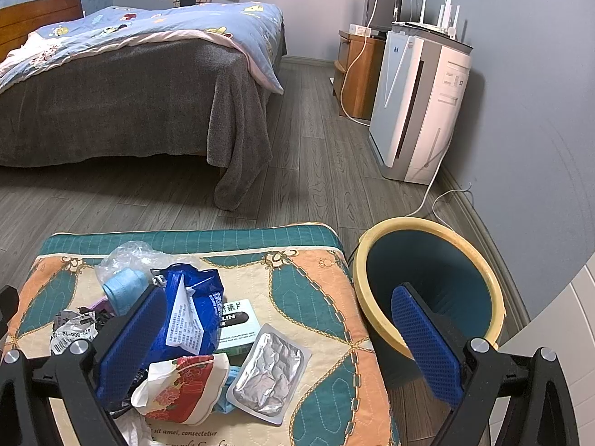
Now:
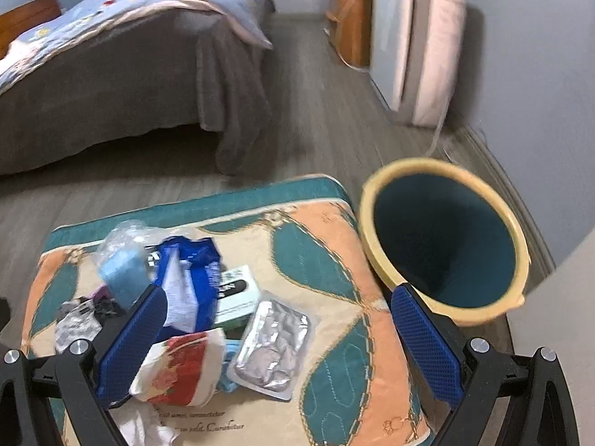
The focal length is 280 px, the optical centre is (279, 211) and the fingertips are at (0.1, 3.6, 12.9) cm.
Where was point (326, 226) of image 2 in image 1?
[322, 271]
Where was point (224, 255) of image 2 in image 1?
[225, 288]
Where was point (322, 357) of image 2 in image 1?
[312, 388]
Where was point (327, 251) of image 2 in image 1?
[322, 294]
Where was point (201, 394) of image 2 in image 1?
[199, 413]
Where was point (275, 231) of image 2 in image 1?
[275, 271]
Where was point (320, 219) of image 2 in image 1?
[317, 264]
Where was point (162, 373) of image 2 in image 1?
[167, 389]
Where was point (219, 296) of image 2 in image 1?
[222, 324]
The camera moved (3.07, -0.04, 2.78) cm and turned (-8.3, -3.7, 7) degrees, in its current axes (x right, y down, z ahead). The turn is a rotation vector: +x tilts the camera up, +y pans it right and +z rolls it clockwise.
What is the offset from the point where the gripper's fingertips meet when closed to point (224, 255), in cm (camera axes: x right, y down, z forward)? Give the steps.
Same point in image 1: (225, 288)
Lens distortion: small
Without the rotation = (225, 288) rotated by (8.3, 3.7, -7) degrees = (252, 250)
Parallax in x = 252 - 224 = 28 px
Pixels from centre = 252 - 279 = -27 px
Depth = (focal length * move right - pixels from centre * move ahead) / parallax = (280 * 3.07 - (-27) * 2.78) / 28 = (859.6 - (-75.06)) / 28 = 934.66 / 28 = 33.4 cm
Right of the camera: about -6.7 cm
Down from the camera: about 5.4 cm
Offset = (right, down, depth) - fingertips = (-6.7, 5.4, 33.4) - (0.1, 3.6, 12.9) = (-6.8, 1.8, 20.5) cm
If I closed now, would that point be between the fingertips? no
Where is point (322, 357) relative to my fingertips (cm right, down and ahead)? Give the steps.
Same point in image 1: (312, 388)
Lens distortion: too large to triangulate
Depth by eye: about 24.7 cm
Right of the camera: about 4.2 cm
Down from the camera: about 14.4 cm
Offset = (right, down, depth) - fingertips = (4.2, 14.4, 24.7) - (0.1, 3.6, 12.9) = (4.1, 10.8, 11.8) cm
If I closed now, would that point be between the fingertips? no
